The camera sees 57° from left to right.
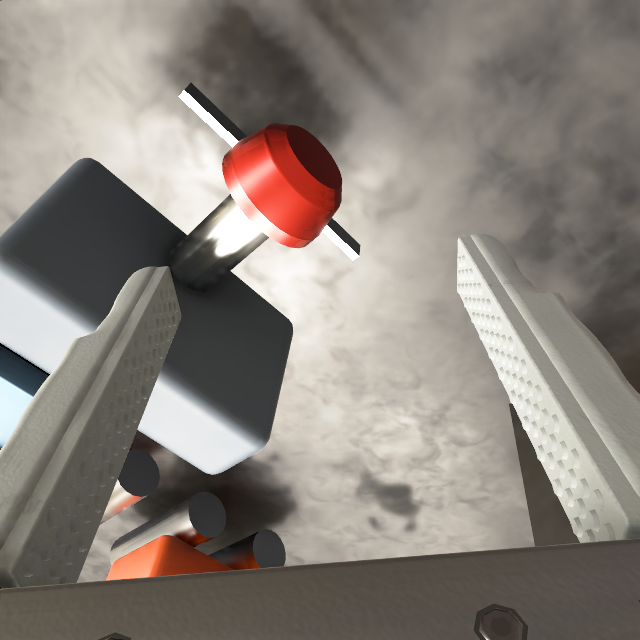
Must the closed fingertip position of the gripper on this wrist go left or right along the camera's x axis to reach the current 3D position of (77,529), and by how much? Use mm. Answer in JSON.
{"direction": "left", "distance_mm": 38}

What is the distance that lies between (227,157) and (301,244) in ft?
0.152

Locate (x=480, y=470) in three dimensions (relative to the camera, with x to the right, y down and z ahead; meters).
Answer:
(0.146, 0.137, 0.530)

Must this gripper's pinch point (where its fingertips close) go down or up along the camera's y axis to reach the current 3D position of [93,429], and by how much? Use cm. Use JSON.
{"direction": "down", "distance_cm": 3.2}

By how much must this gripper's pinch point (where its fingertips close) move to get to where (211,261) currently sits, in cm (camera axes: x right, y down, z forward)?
(-4.7, -1.4, 9.4)

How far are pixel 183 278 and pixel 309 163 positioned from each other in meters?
0.083

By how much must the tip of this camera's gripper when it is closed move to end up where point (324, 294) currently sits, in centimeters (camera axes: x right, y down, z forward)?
(0.5, -0.6, 25.4)

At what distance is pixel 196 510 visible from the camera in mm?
547

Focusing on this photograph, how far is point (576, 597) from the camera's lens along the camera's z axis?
0.056m

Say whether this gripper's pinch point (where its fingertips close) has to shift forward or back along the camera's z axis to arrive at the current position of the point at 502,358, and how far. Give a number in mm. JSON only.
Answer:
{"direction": "back", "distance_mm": 43}

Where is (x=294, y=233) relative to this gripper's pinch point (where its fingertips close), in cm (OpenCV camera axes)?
(-0.9, -2.3, 6.9)

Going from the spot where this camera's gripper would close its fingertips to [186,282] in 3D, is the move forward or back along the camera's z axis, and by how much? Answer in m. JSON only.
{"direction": "forward", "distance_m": 0.104}

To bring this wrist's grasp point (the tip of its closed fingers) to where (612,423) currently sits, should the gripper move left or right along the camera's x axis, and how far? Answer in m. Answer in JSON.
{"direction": "right", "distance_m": 0.046}

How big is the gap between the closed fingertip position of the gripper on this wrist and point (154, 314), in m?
0.047

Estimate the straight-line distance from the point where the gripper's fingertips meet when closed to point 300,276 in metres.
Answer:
0.247

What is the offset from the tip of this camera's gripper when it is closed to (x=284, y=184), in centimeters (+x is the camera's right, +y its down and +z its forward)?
(-1.2, -4.0, 5.6)

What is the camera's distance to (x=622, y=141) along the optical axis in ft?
1.080

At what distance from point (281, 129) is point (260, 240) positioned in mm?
49

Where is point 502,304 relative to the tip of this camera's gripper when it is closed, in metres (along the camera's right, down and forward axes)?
(0.041, 0.009, -0.041)

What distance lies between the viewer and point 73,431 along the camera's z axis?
0.339ft
